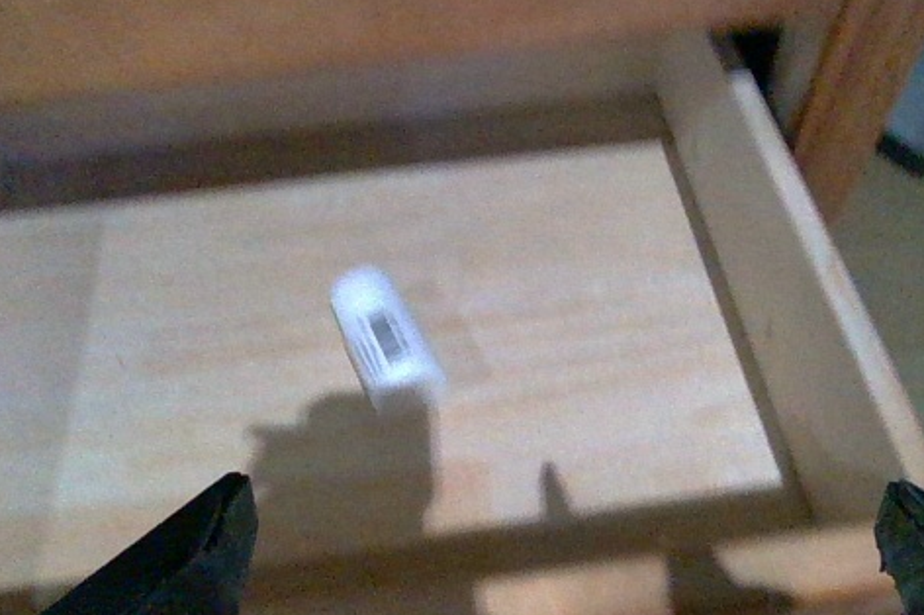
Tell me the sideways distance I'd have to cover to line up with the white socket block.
4.7 cm to the left

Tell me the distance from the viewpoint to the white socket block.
about 29.7 cm

